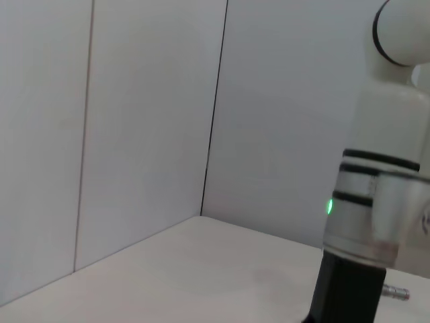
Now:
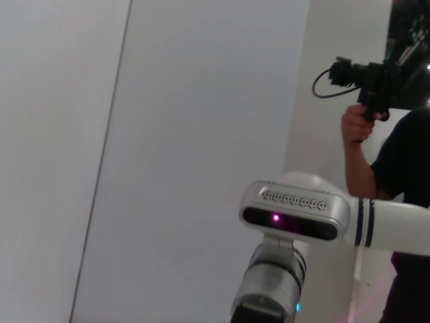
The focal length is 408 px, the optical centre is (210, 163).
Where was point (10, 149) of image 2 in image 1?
[138, 52]
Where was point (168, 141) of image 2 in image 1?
[289, 36]
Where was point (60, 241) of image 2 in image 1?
[187, 140]
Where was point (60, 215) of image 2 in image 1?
[186, 116]
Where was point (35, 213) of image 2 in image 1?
[164, 114]
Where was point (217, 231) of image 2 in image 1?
[341, 131]
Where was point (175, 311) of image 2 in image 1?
[296, 208]
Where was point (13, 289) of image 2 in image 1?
[151, 181]
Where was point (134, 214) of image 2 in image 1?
[253, 116]
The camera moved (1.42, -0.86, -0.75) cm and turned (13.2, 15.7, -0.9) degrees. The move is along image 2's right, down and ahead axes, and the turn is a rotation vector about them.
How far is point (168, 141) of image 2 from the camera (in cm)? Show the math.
Match in image 1: (289, 36)
Lens distortion: small
Corrected for the turn = (289, 36) rotated by (-13.2, -15.7, 0.9) degrees = (176, 136)
Shift in x = 176 − 168 = 8 px, too small to triangulate
Depth by eye ≈ 86.3 cm
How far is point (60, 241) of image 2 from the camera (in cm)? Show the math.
Match in image 1: (187, 140)
Lens distortion: small
Corrected for the turn = (187, 140) rotated by (-13.2, -15.7, 0.9) degrees = (68, 235)
Shift in x = 68 − 60 = 8 px, too small to triangulate
Depth by eye ≈ 75.4 cm
